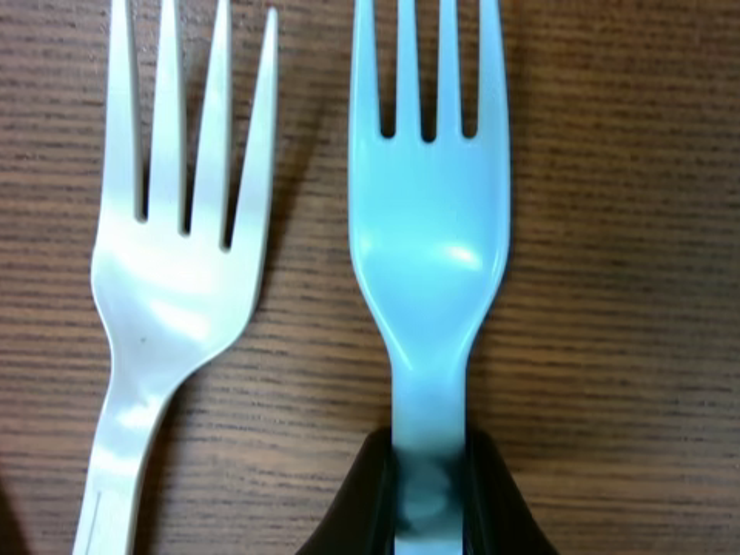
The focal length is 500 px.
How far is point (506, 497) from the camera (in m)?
0.067
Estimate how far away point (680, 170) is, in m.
0.082
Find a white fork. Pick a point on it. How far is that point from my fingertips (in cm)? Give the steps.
Where the fingertips would meet: pixel (428, 456), depth: about 9.5 cm
White fork: pixel (174, 282), depth: about 8.3 cm
Ahead = object depth - fingertip depth = 8.3 - 9.5 = -1.2 cm
Right of the fingertips: about -4.2 cm
Down from the fingertips: about -3.3 cm
Total distance = sqrt(ahead^2 + right^2 + down^2) = sqrt((-1.2)^2 + (-4.2)^2 + (-3.3)^2) = 5.5 cm
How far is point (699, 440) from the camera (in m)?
0.098
